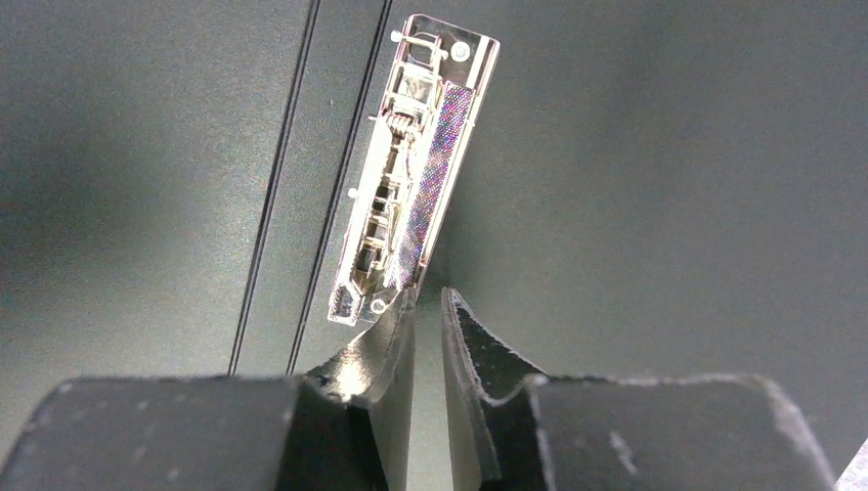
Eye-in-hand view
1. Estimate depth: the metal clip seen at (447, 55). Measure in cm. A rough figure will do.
The depth is 14 cm.
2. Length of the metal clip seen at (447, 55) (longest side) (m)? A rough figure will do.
Roughly 0.10 m.
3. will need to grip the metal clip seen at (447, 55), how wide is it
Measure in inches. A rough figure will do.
Probably around 1 in.
